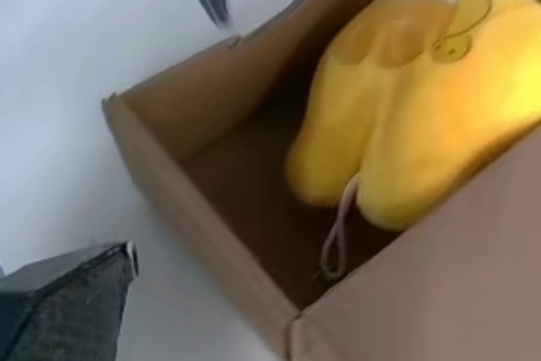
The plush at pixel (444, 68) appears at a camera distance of 22.6 cm.
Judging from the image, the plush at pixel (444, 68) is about 10.0 cm long.
